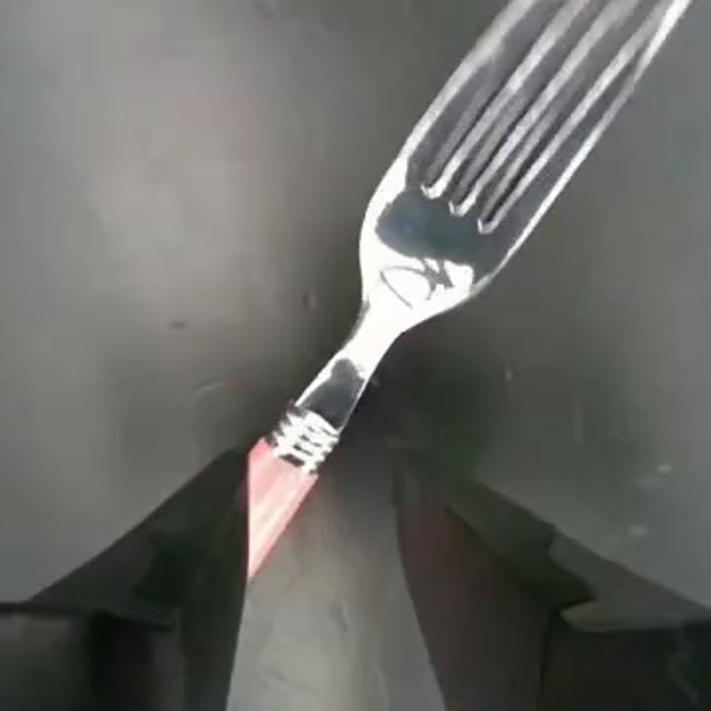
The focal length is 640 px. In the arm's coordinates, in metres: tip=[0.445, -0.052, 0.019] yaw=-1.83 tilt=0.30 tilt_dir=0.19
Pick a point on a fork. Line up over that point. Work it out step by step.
Fork: at (415, 257)
Spot straight below the gripper: (323, 454)
Error right in the picture ≈ 0.017 m
Error up in the picture ≈ 0.038 m
Picture right, in the arm's axes = (cos(yaw), sin(yaw)) = (cos(-1.83), sin(-1.83)) = (-0.256, -0.967)
Picture up, in the arm's axes = (-sin(yaw), cos(yaw)) = (0.967, -0.256)
Move = error right × picture right + error up × picture up = 0.017 × (-0.256, -0.967) + 0.038 × (0.967, -0.256) = (0.032, -0.026) m
Goal = tip + move = (0.445, -0.052) + (0.032, -0.026) = (0.477, -0.078) m
Length of the move = √(0.032² + (-0.026)²) = 0.041 m
Already lined up (within 0.02 m)? 0.041 ≥ 0.02, so no
